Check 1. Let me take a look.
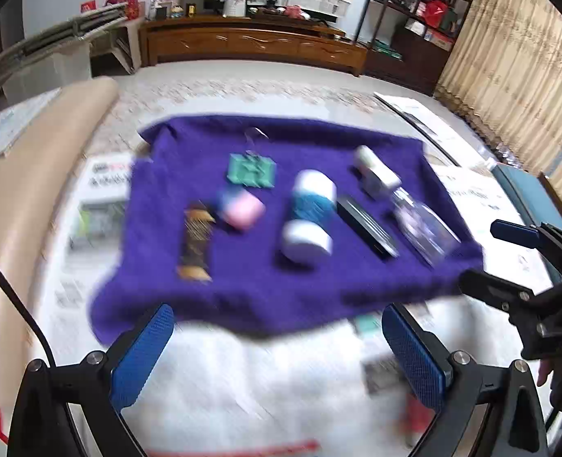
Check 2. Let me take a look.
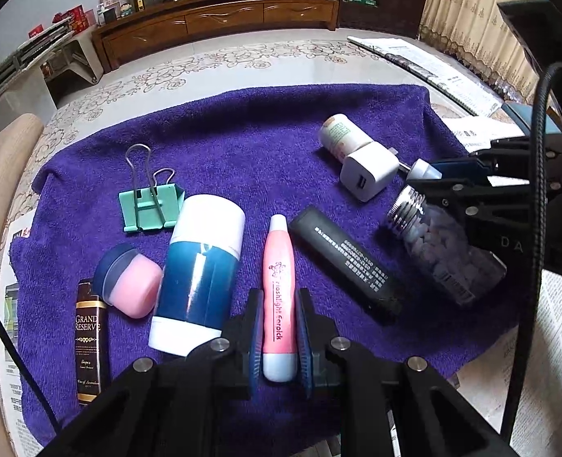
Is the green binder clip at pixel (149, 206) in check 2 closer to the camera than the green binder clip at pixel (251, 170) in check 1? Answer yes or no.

Yes

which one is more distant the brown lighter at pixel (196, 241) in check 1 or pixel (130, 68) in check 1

Pixel (130, 68) in check 1

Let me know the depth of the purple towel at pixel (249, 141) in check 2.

184mm

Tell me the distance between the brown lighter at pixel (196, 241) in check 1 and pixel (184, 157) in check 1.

108mm

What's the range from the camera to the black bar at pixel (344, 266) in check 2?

126mm

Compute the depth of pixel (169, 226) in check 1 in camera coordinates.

192mm

